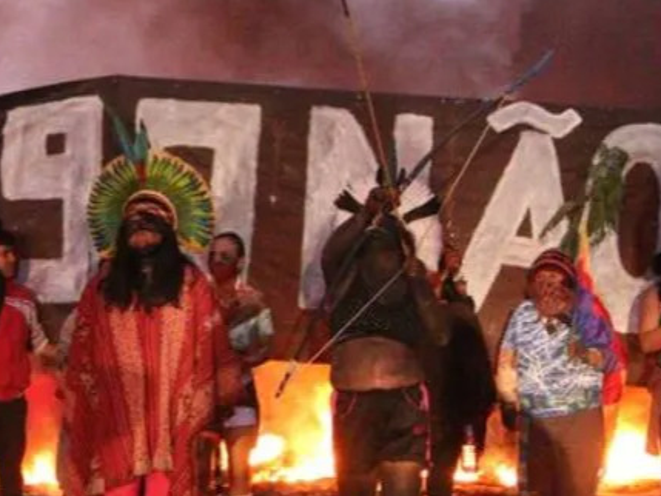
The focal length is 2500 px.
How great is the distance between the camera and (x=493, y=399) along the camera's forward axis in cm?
1363

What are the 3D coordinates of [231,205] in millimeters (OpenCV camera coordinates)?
(-748, -321, 19013)

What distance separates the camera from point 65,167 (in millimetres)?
18897

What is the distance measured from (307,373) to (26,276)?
2558 mm

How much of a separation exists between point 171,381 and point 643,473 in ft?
35.1

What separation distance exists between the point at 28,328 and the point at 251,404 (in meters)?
1.46

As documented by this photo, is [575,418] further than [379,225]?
Yes

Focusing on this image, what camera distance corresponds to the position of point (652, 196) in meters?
19.5

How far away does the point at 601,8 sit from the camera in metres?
31.0

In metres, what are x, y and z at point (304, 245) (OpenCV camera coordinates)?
(-0.20, -0.02, 19.10)

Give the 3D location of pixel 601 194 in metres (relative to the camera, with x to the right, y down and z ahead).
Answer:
(2.06, -0.41, 19.32)

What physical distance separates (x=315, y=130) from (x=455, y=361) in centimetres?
587

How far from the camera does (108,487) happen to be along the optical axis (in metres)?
9.78

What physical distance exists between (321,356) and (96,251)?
8.75 meters

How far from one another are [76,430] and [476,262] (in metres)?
9.58

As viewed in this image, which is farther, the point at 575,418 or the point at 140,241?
the point at 575,418

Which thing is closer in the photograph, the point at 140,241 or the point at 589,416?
the point at 140,241

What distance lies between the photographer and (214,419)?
10.0 metres

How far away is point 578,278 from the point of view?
42.4 feet

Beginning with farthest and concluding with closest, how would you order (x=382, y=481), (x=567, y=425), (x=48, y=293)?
(x=48, y=293) > (x=567, y=425) > (x=382, y=481)

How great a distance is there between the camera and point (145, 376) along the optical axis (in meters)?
9.85

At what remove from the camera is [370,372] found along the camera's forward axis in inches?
382

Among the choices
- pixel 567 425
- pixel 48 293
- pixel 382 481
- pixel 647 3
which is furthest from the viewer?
pixel 647 3
